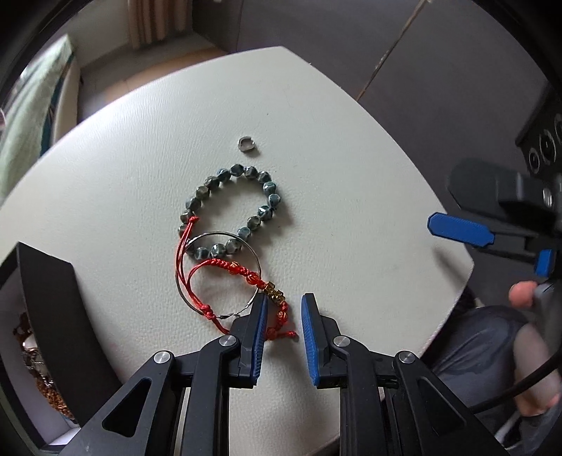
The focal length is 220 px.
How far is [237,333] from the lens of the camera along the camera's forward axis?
0.286ft

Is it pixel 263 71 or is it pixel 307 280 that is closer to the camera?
pixel 307 280

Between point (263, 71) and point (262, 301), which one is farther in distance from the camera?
point (263, 71)

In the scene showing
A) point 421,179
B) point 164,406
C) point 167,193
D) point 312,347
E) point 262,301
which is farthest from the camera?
point 421,179

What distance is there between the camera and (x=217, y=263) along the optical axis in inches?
4.70

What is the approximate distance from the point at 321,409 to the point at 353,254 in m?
0.109

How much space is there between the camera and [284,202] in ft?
0.470

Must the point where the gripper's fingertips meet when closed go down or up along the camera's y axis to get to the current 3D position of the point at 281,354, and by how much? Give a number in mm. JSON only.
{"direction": "down", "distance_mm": 32}

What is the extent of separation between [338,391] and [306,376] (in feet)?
0.087

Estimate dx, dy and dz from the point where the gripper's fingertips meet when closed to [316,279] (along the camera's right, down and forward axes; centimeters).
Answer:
(2.2, -1.2, 0.3)

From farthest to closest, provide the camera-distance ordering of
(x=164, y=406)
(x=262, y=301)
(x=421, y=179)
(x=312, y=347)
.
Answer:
1. (x=421, y=179)
2. (x=262, y=301)
3. (x=312, y=347)
4. (x=164, y=406)

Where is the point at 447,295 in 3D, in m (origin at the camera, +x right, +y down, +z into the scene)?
(0.148, 0.047, 0.148)

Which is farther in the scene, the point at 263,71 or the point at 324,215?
the point at 263,71

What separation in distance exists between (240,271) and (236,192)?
5.4 cm

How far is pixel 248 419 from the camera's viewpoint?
0.100m

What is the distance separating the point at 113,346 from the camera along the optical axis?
0.095m

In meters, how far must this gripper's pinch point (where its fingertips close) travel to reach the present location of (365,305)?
0.057

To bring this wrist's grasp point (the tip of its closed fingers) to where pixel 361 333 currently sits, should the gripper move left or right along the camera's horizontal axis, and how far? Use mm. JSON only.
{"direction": "right", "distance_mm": 53}

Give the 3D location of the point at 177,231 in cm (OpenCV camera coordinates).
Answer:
(-6.6, -0.8, 12.4)

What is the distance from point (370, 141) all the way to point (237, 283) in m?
0.169

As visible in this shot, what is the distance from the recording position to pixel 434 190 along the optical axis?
0.471m

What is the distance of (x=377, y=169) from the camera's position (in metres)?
0.167

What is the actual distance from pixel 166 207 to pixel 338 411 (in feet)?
0.587

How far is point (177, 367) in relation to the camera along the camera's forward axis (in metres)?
0.066

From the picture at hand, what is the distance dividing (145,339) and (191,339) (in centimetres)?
3.1

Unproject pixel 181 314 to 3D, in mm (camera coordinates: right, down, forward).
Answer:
(-59, 42, 112)

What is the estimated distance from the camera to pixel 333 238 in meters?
0.143
